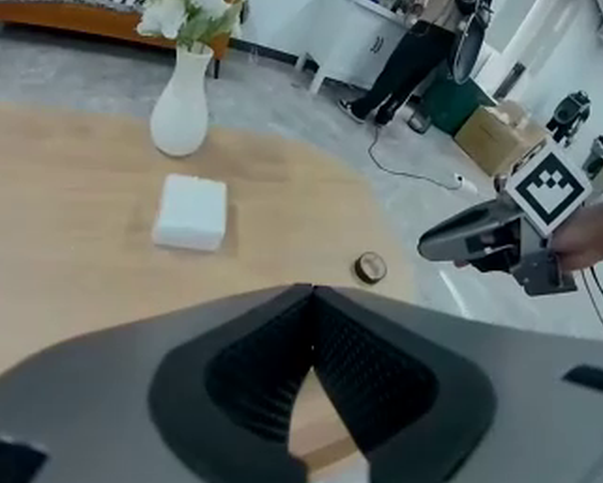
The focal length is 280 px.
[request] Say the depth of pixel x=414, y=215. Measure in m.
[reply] It's roughly 1.445 meters from the lens.
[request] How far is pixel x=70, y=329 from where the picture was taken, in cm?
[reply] About 28.5 centimeters.
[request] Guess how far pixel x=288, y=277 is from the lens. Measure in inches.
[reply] Around 17.6 inches.
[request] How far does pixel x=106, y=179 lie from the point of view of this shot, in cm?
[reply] 39.5 centimeters or so.
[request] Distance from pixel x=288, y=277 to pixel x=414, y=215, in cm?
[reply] My estimate is 118.2 centimeters.
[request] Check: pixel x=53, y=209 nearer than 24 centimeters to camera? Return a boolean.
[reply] False
